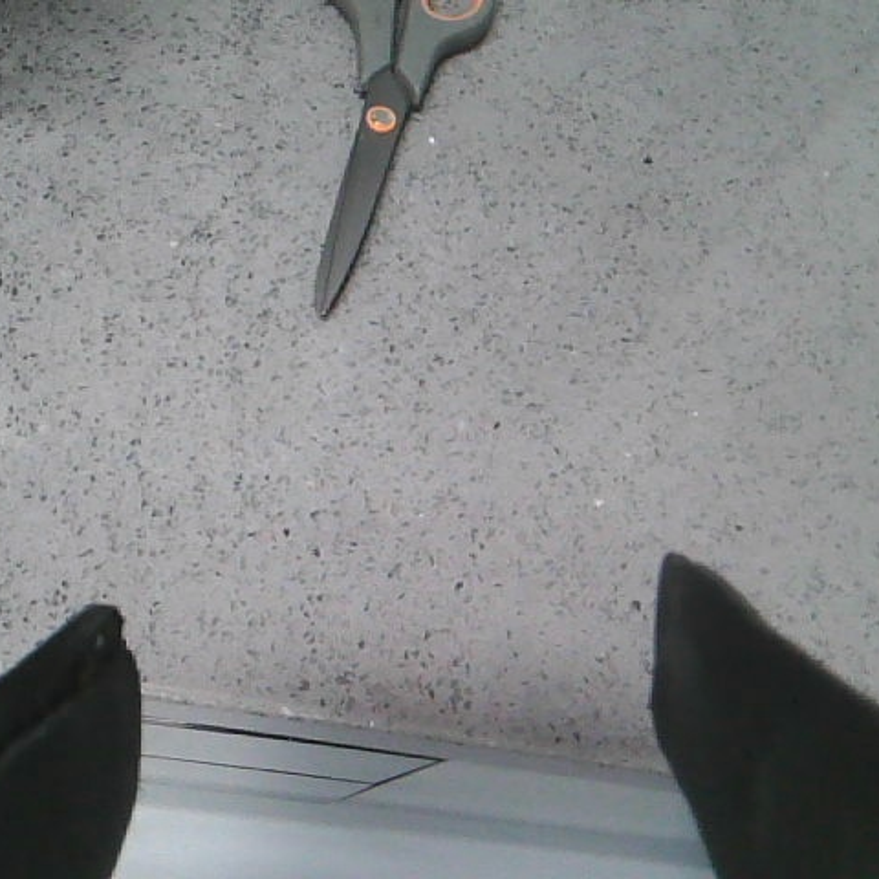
- the scissors located at [409, 37] sideways distance from gripper: Right: 4 mm
- distance from camera to the scissors located at [409, 37]: 338 mm
